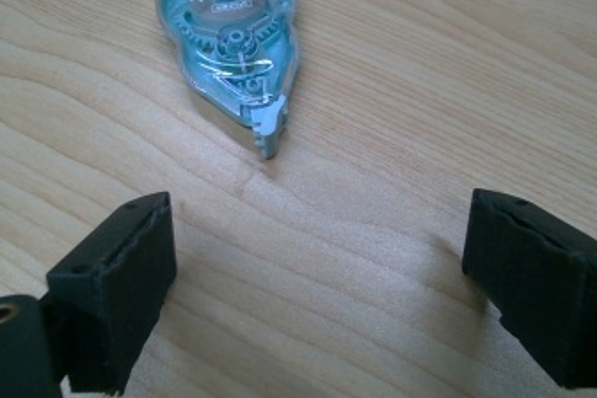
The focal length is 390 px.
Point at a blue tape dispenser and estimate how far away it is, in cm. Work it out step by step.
Pixel: (231, 43)
Edges: (182, 64), (297, 64)
Size in the image = 297 - 182 = 115 px
True size ≈ 3.9 cm
Depth = focal length · true size / size in the image = 390 · 3.9 / 115 = 13.2 cm
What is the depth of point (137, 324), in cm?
7.0
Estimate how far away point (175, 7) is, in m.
0.137
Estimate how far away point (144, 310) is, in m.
0.073
